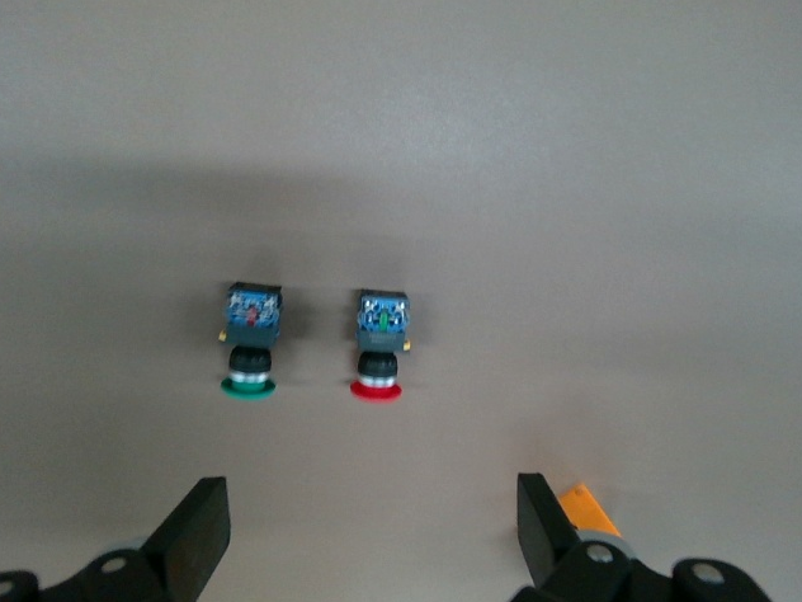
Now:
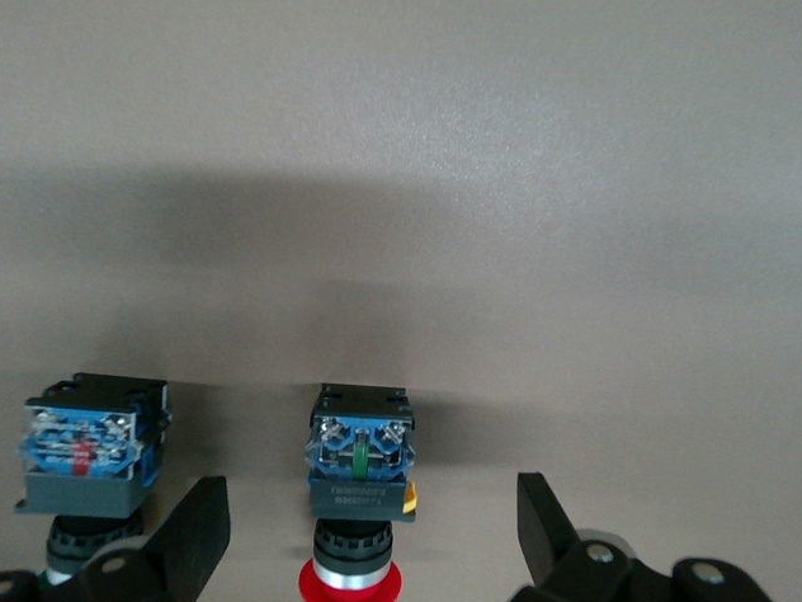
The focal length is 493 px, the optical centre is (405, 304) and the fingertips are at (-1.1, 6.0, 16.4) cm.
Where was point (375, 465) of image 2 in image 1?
[390, 324]
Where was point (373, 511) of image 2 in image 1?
[389, 347]
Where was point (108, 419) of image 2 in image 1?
[264, 299]
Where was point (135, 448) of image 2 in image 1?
[276, 313]
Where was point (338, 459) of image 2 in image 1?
[373, 321]
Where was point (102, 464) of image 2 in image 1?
[261, 321]
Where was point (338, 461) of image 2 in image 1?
[373, 322]
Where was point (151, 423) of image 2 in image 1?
[279, 304]
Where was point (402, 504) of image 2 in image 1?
[403, 345]
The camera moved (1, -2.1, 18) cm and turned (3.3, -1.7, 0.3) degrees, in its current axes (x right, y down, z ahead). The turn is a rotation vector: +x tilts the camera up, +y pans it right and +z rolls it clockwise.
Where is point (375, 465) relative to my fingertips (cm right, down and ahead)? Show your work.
Same point in image 1: (390, 324)
Lens distortion: small
Corrected for the turn = (390, 324) rotated by (-3.3, 1.7, -0.3) degrees = (405, 353)
Shift in y = 353 - 465 = -112 px
Pixels from centre = 353 - 304 = 49 px
Depth = (focal length * move down - pixels from centre * move ahead) / shift = (493 * (-2.1) - 49 * 18) / (-112) = (-1035.3 - 882) / (-112) = -1917.3 / (-112) = 17.1 cm
Right of the camera = (x - centre x) * depth / focal length = (375 - 405) * 17.1 / 493 = -1.0 cm
Down from the camera = (y - centre y) * depth / focal length = (465 - 304) * 17.1 / 493 = 5.6 cm
From the fingertips = (right, down, depth) - fingertips = (-1.0, 5.6, 17.1) - (-1.1, 6.0, 16.4) = (0.1, -0.4, 0.7) cm
Between the fingers? maybe
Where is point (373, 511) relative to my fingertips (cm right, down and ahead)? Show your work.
Same point in image 1: (389, 347)
Lens distortion: small
Corrected for the turn = (389, 347) rotated by (-3.3, 1.7, -0.3) degrees = (404, 376)
Shift in y = 376 - 511 = -135 px
Pixels from centre = 376 - 304 = 72 px
Depth = (focal length * move down - pixels from centre * move ahead) / shift = (493 * (-2.1) - 72 * 18) / (-135) = (-1035.3 - 1296) / (-135) = -2331.3 / (-135) = 17.3 cm
Right of the camera = (x - centre x) * depth / focal length = (373 - 405) * 17.3 / 493 = -1.1 cm
Down from the camera = (y - centre y) * depth / focal length = (511 - 304) * 17.3 / 493 = 7.3 cm
From the fingertips = (right, down, depth) - fingertips = (-1.1, 7.3, 17.3) - (-1.1, 6.0, 16.4) = (0.0, 1.3, 0.9) cm
Between the fingers? maybe
